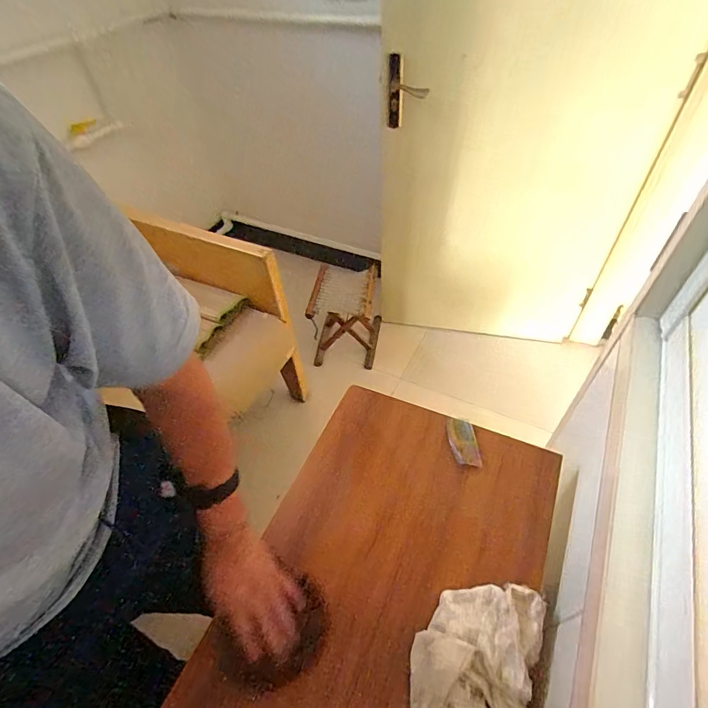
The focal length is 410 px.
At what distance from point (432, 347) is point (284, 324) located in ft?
2.491

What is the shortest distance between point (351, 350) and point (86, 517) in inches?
53.43

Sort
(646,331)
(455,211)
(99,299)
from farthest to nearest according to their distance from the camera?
(455,211) > (646,331) > (99,299)

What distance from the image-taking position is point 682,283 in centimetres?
63.4

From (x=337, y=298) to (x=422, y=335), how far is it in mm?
466

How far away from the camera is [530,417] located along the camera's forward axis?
153.8cm

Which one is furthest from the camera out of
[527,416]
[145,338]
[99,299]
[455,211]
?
[455,211]

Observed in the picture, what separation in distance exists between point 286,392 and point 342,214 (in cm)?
93.2

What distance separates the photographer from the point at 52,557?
0.352 metres

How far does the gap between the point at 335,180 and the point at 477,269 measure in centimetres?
76.9

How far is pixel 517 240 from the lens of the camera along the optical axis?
1698 mm

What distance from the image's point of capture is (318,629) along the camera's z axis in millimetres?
554

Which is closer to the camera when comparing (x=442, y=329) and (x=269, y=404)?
(x=269, y=404)

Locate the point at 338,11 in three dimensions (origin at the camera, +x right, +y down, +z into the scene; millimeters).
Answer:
(-46, -1015, 1221)

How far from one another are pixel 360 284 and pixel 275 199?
2.577ft

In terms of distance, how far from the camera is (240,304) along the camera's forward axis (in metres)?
1.217

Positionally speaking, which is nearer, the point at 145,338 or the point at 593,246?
the point at 145,338

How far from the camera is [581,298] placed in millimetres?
1638

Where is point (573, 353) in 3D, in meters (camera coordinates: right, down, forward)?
(0.900, -0.004, 1.687)

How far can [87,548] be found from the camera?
42.9 cm

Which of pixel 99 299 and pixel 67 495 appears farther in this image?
pixel 67 495

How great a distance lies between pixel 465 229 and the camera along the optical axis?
1.786 m

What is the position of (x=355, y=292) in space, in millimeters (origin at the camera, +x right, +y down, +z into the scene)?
(6, -238, 1583)
